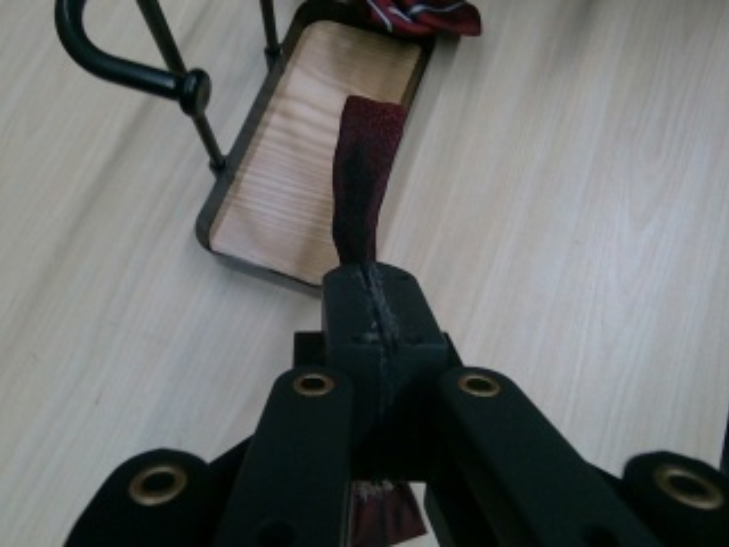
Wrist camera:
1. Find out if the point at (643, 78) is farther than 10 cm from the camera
yes
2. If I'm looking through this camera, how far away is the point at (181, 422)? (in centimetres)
~28.5 cm
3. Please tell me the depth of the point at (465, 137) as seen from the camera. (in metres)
~0.345 m
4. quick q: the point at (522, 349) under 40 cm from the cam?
yes
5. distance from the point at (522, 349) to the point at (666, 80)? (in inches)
~8.7 in
